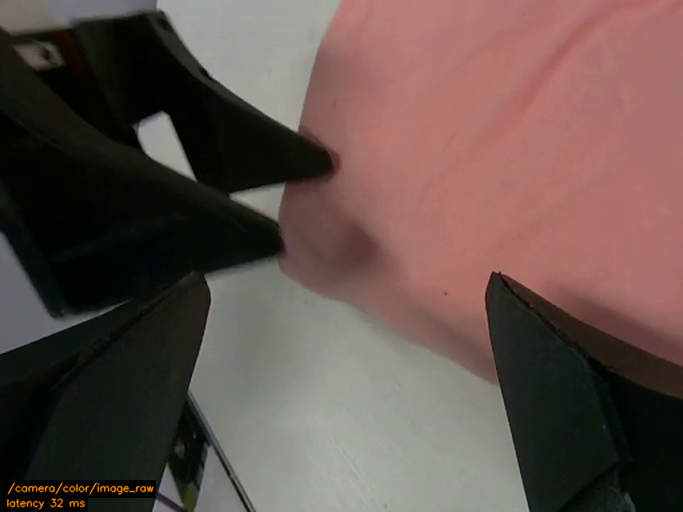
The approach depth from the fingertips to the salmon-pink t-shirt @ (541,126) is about 0.083 m.
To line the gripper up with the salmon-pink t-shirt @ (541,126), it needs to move 0.075 m right.
